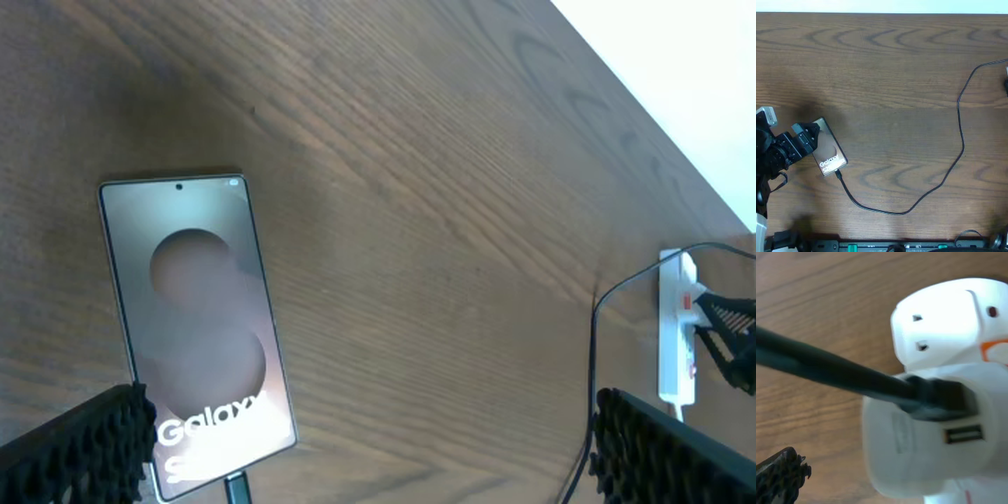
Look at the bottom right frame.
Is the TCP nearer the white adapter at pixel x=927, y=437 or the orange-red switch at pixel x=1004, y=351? The white adapter
